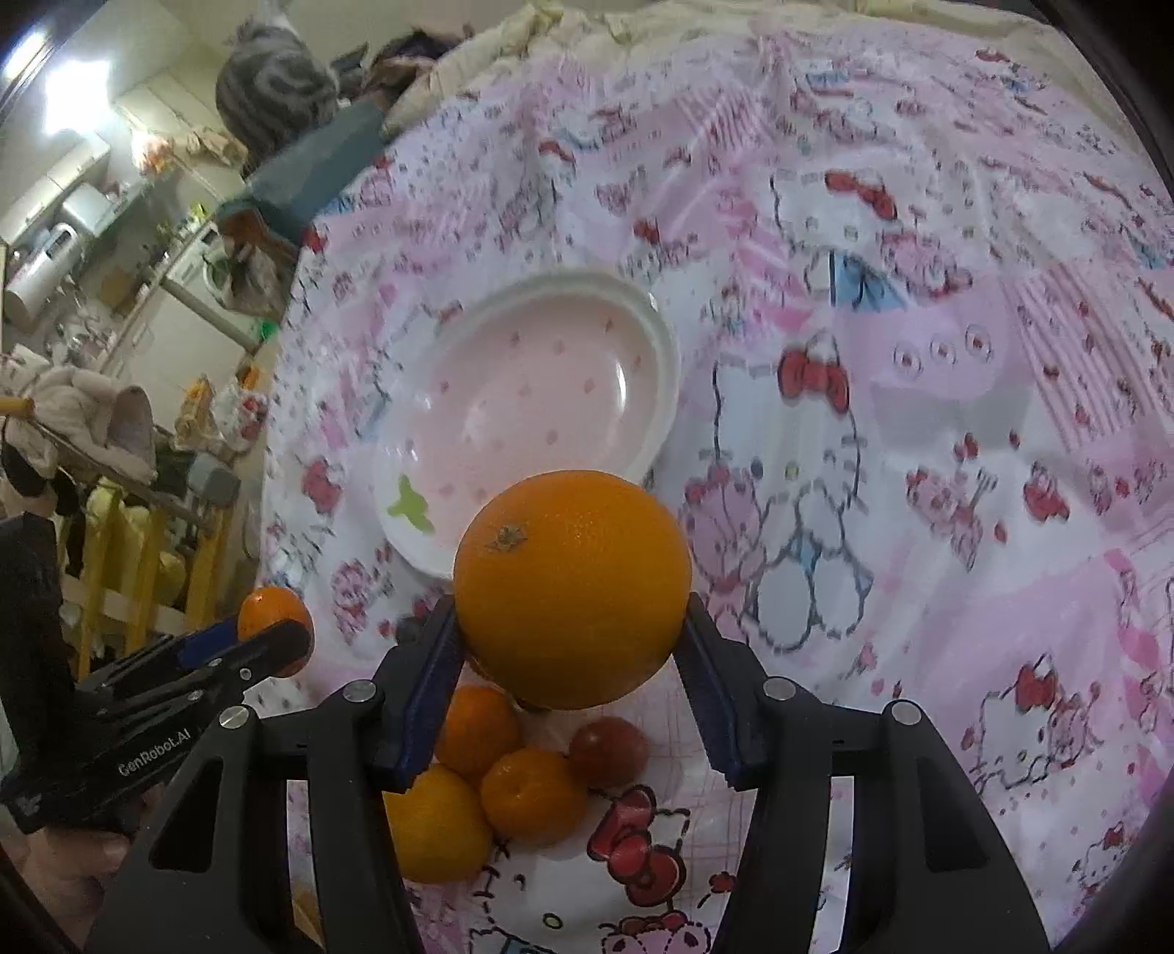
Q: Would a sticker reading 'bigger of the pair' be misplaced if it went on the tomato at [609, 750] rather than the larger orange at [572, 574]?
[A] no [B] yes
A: [B] yes
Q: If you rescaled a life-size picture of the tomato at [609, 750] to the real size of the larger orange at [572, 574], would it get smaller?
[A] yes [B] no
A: [B] no
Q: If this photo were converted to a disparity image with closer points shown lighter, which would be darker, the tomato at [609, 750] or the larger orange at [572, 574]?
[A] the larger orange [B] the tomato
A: [B] the tomato
